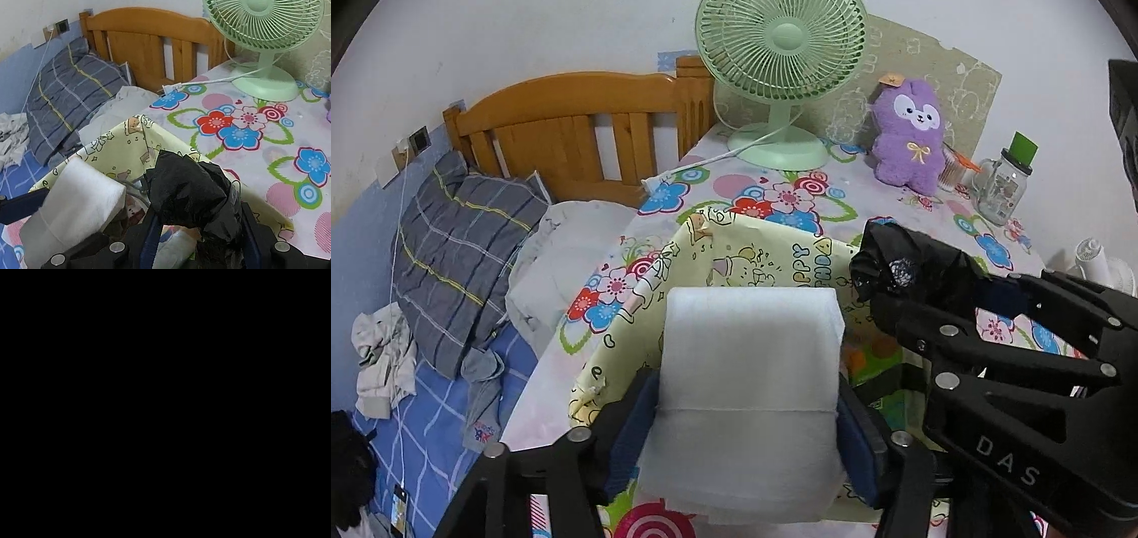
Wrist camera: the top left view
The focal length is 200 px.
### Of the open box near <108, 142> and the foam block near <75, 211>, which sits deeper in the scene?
The open box.

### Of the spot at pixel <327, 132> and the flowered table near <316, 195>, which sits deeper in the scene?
The spot at pixel <327, 132>.

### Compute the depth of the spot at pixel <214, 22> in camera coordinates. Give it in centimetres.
35.0 cm.

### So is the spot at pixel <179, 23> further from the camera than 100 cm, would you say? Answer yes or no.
No.

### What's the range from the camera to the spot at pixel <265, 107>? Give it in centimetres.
38.2 cm.

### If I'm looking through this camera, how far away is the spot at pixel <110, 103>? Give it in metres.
0.761 m.

